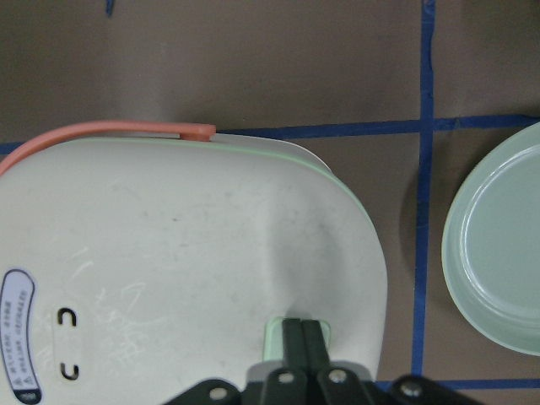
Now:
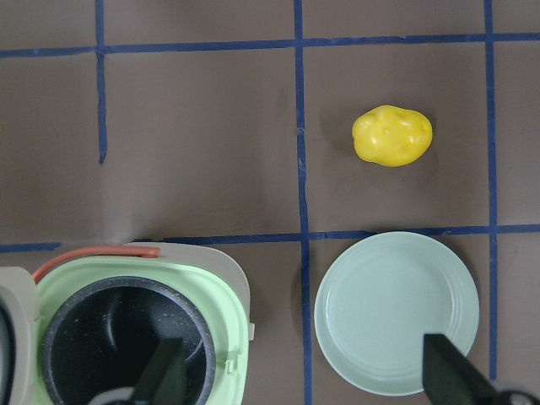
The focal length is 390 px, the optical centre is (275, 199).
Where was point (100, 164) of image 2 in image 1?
[108, 17]
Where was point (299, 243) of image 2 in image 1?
[417, 135]
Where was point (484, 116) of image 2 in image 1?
out of view
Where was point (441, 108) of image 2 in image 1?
out of view
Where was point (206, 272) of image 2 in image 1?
[311, 161]
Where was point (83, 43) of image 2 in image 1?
out of view
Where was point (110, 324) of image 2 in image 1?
hidden
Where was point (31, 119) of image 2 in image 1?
out of view
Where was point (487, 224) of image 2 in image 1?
out of view
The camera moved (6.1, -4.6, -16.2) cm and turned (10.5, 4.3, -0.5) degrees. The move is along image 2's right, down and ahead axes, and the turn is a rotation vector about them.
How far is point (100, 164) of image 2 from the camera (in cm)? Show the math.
Same point in image 1: (108, 17)
Lens distortion: small
Without the rotation = (108, 17) rotated by (-10.5, -4.3, 0.5) degrees = (86, 92)
Parallax in y = 92 − 164 = -72 px
Pixels from centre = 92 − 199 = -107 px
Depth = (focal length × move down − pixels from centre × move ahead) ÷ parallax = (390 × (-4.6) − (-107) × (-16.2)) ÷ (-72) = (-1794 − 1733.4) ÷ (-72) = -3527.4 ÷ (-72) = 49.0 cm
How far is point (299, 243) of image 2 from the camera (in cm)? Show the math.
Same point in image 1: (417, 135)
Lens distortion: small
Without the rotation = (417, 135) rotated by (-10.5, -4.3, 0.5) degrees = (383, 209)
Parallax in x = 383 − 299 = 84 px
Pixels from centre = 383 − 275 = 108 px
Depth = (focal length × move right − pixels from centre × move ahead) ÷ parallax = (390 × 6.1 − 108 × (-16.2)) ÷ 84 = (2379 − (-1749.6)) ÷ 84 = 4128.6 ÷ 84 = 49.2 cm
